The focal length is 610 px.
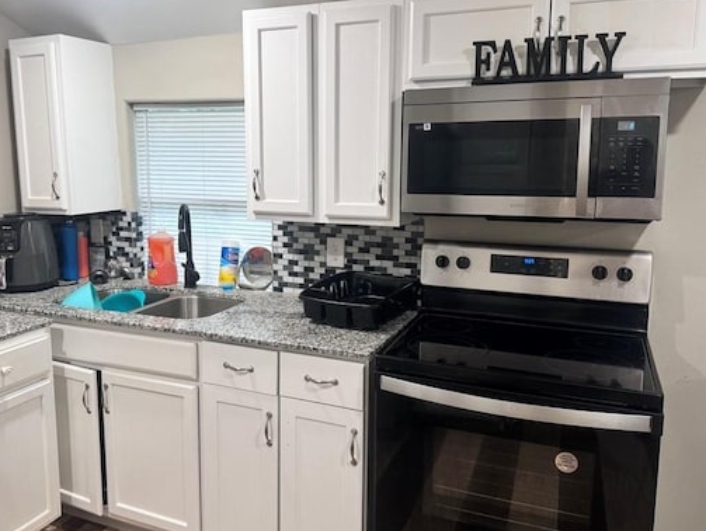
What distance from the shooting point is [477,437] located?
5.86 ft

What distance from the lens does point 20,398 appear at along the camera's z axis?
2.15 m

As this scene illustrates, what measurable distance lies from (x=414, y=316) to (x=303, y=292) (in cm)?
43

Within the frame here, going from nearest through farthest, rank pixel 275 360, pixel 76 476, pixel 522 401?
pixel 522 401
pixel 275 360
pixel 76 476

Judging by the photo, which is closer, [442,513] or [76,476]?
[442,513]

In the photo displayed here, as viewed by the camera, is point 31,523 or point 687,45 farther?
point 31,523

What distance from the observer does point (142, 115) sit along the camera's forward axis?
2947 millimetres

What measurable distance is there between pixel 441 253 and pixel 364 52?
78 centimetres

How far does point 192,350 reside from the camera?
2152 millimetres

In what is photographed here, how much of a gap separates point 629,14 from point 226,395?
176cm

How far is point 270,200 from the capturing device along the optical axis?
2.33 metres

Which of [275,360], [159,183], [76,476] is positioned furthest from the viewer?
[159,183]

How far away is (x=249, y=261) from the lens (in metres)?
2.79

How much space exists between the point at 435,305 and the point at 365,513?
79 centimetres

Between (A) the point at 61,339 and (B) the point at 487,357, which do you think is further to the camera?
(A) the point at 61,339

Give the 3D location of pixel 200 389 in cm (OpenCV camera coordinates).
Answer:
(-55, 45, 217)

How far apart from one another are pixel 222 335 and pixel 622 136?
4.62ft

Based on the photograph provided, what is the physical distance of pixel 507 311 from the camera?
2.26 meters

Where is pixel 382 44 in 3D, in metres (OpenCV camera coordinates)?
(0.10, -0.76, 2.07)

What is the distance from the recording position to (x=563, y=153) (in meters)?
1.84

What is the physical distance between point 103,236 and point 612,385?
96.8 inches

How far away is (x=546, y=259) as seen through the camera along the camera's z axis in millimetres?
2173

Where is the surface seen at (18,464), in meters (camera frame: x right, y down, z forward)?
(-1.22, 0.72, 2.18)
